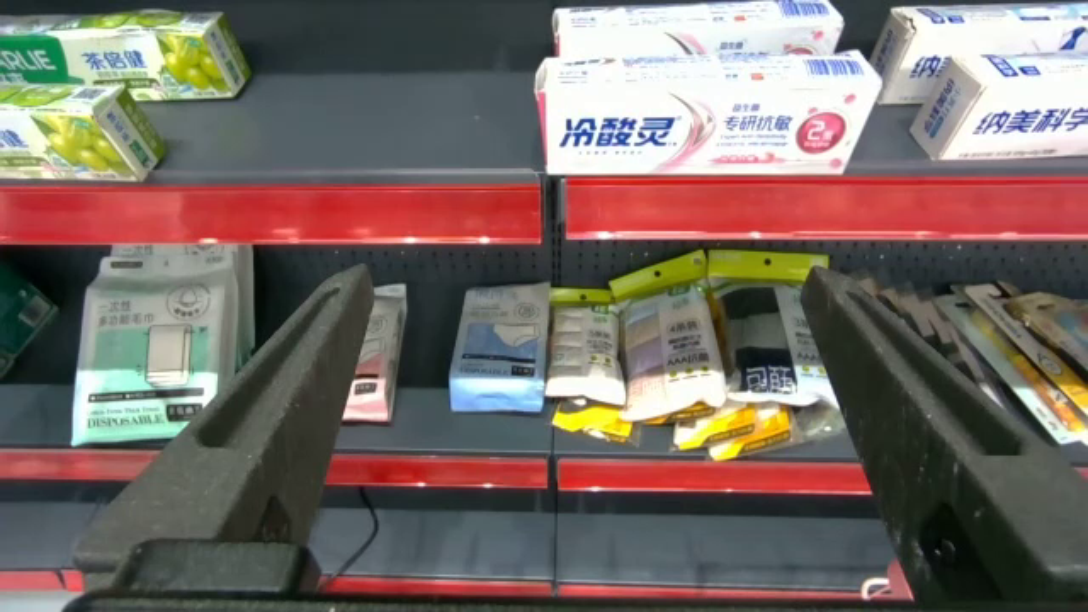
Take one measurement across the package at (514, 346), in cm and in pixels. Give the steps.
Physical size ≈ 11.7 cm
Endpoints: (457, 345), (547, 347)
Apparent size = √((547 − 457)² + (347 − 345)²) = 90 px
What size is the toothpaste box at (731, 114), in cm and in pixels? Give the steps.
Physical size ≈ 18.8 cm
Endpoints: (542, 119), (870, 112)
Apparent size = √((870 − 542)² + (119 − 112)²) = 328 px
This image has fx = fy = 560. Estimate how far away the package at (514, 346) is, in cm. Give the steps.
Depth = focal length × physical size ÷ apparent size = 560 × 11.7 ÷ 90 = 72.8 cm
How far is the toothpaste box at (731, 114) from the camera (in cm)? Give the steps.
Depth = focal length × physical size ÷ apparent size = 560 × 18.8 ÷ 328 = 32.1 cm
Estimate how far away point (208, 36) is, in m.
0.407
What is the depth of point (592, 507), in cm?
101.3
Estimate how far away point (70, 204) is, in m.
0.371
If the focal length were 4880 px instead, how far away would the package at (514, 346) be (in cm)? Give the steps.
Depth = focal length × physical size ÷ apparent size = 4880 × 11.7 ÷ 90 = 634.4 cm
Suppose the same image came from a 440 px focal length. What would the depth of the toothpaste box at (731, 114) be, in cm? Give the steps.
Depth = focal length × physical size ÷ apparent size = 440 × 18.8 ÷ 328 = 25.2 cm
